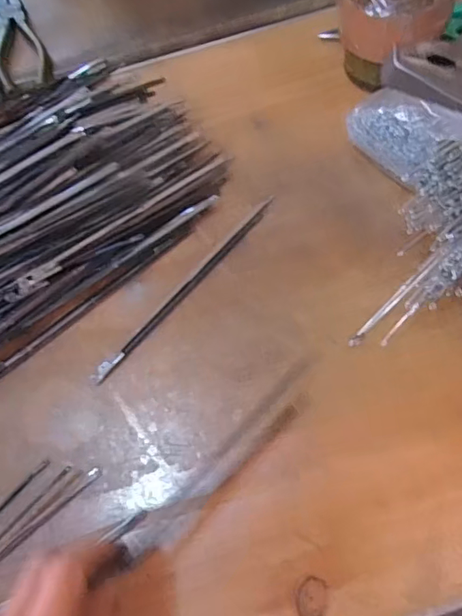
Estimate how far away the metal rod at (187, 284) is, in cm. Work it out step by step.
Edges: (273, 199), (94, 381)
Physical size ≈ 18.6 cm
Size in the image = √((273 - 94)² + (381 - 199)²) = 255 px
Focal length ≈ 490 px
Depth = focal length · physical size / size in the image = 490 · 18.6 / 255 = 35.7 cm
